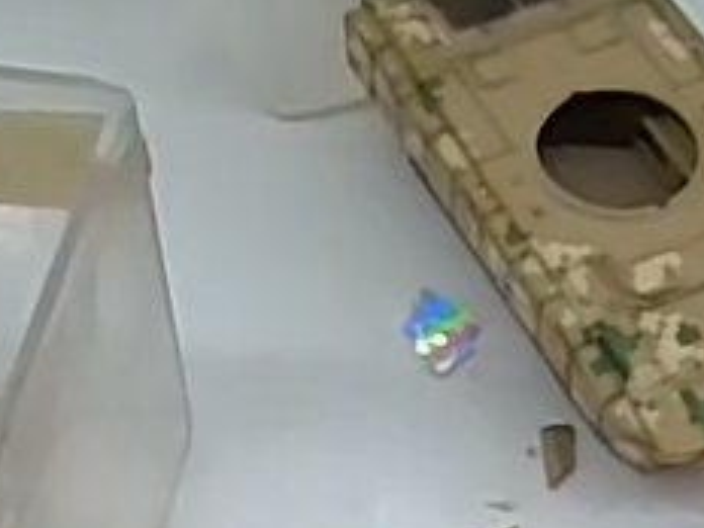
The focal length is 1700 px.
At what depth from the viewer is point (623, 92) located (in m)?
0.268

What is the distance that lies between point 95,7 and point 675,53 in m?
0.104

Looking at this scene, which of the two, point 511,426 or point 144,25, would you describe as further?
point 144,25

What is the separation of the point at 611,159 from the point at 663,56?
0.019m

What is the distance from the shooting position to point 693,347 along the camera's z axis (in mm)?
238

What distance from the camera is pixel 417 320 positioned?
0.272 m

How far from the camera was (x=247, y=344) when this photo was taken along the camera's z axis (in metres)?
0.272

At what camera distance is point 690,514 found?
0.809 ft

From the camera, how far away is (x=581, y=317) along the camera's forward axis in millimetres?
241

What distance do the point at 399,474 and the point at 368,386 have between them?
0.017 meters

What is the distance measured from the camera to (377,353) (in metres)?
0.271

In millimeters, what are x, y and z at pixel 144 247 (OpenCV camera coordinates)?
(-25, -2, 218)

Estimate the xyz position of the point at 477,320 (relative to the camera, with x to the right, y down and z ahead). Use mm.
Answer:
(20, 9, 271)

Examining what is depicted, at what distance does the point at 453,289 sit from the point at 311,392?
30 millimetres

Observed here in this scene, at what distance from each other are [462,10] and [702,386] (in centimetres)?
7.8

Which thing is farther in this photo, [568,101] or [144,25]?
[144,25]

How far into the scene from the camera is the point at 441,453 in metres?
0.257

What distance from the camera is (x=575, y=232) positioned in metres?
0.250

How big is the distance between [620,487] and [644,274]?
0.107 ft

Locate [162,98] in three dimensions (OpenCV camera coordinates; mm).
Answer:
(-32, -28, 301)
